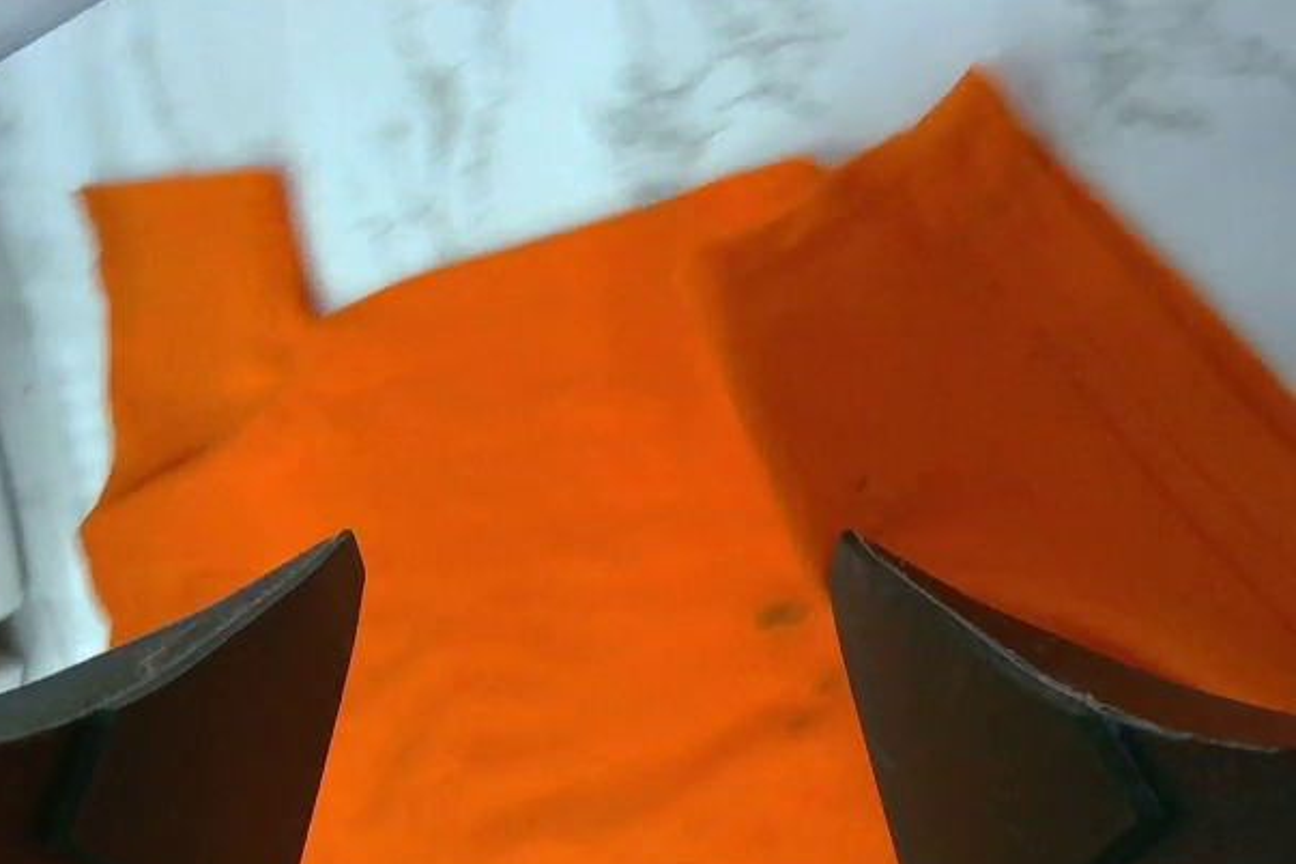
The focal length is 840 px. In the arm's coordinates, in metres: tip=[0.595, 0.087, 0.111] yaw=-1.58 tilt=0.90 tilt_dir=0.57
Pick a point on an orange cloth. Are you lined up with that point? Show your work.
Orange cloth: pixel (596, 751)
Where the gripper would land if it went straight down: (781, 482)
Error right in the image ~ -0.064 m
Error up in the image ~ -0.098 m
Image right, in the arm's axes = (cos(yaw), sin(yaw)) = (cos(-1.58), sin(-1.58)) = (-0.009, -1.000)
Image up, in the arm's axes = (-sin(yaw), cos(yaw)) = (1.000, -0.009)
Move = error right * image right + error up * image up = -0.064 * (-0.009, -1.000) + (-0.098) * (1.000, -0.009) = (-0.097, 0.065) m
New position = tip + move = (0.595, 0.087) + (-0.097, 0.065) = (0.498, 0.152) m
Length of the move = sqrt((-0.097)**2 + 0.065**2) = 0.117 m
Lined up (within 0.02 m)? 0.117 >= 0.02, so no
